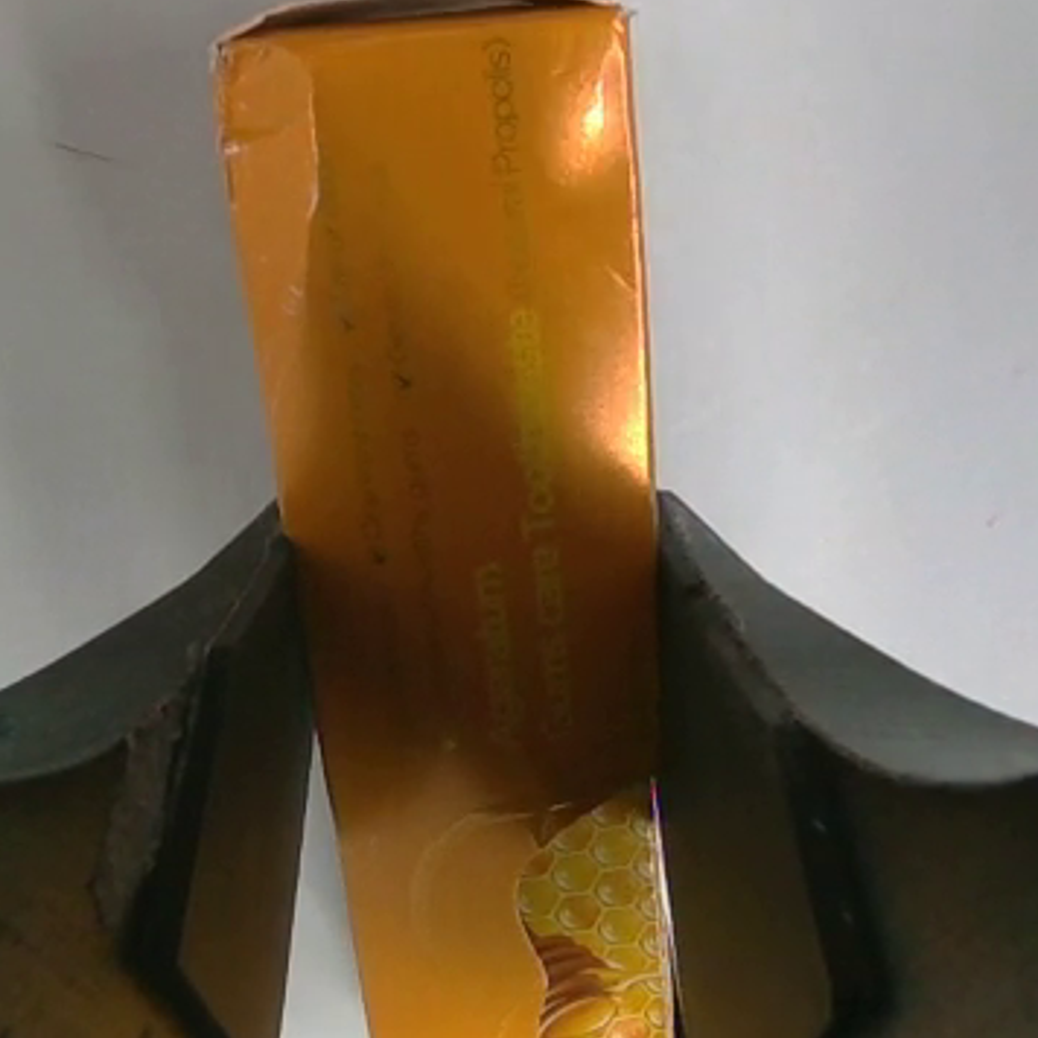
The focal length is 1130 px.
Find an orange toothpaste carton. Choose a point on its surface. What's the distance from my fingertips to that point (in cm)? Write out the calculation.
Where the fingertips would meet: at (477, 498), depth: about 14.9 cm
Orange toothpaste carton: at (424, 147), depth: about 10.3 cm
Ahead = object depth - fingertip depth = 10.3 - 14.9 = -4.6 cm
Right of the fingertips: about -0.4 cm
Down from the fingertips: about -3.7 cm
Straight-line distance = sqrt(ahead^2 + right^2 + down^2) = sqrt((-4.6)^2 + (-0.4)^2 + (-3.7)^2) = 5.9 cm
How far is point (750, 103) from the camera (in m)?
0.18
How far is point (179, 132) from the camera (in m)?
0.16
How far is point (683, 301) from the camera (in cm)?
18.4
